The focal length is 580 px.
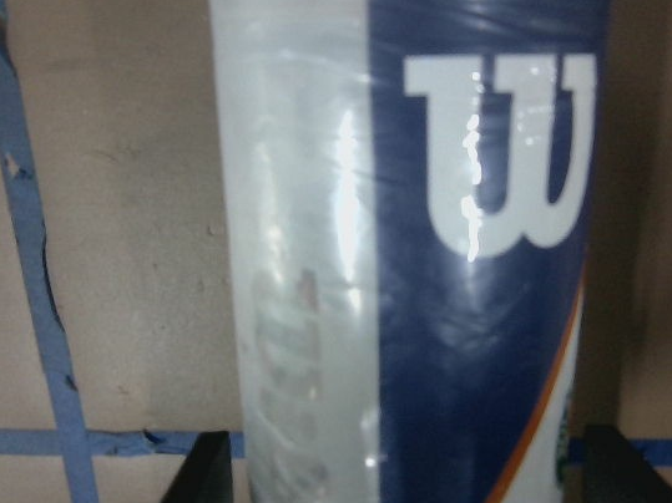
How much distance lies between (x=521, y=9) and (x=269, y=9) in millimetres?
52

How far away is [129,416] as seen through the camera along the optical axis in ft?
0.633

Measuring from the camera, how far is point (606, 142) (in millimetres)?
149

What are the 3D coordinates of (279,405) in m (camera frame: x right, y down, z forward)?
(-0.014, 0.037, 0.143)

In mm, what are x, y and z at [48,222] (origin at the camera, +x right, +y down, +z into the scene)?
(-85, -9, 175)

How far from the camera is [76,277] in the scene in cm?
18.0

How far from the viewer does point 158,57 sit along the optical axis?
0.156 meters

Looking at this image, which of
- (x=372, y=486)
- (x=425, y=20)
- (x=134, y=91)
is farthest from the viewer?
(x=134, y=91)

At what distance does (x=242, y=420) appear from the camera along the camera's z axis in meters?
0.188

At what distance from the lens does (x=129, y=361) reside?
0.187 meters

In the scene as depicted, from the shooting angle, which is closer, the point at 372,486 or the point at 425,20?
the point at 425,20

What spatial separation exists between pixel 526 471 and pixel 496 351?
0.118 ft

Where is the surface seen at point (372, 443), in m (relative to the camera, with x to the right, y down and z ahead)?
(0.008, 0.044, 0.133)

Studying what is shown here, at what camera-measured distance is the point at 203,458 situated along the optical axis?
0.133 meters

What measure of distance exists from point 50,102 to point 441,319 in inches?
4.87

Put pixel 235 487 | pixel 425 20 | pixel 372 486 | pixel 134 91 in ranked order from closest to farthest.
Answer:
pixel 425 20 → pixel 372 486 → pixel 134 91 → pixel 235 487

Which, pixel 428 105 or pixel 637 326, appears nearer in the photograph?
pixel 428 105

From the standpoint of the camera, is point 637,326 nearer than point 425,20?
No

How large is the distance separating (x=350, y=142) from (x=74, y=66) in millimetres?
91

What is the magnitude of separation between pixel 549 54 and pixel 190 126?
96mm

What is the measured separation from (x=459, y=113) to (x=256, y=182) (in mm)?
48

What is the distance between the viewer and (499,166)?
0.387 ft

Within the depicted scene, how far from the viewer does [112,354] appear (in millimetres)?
186
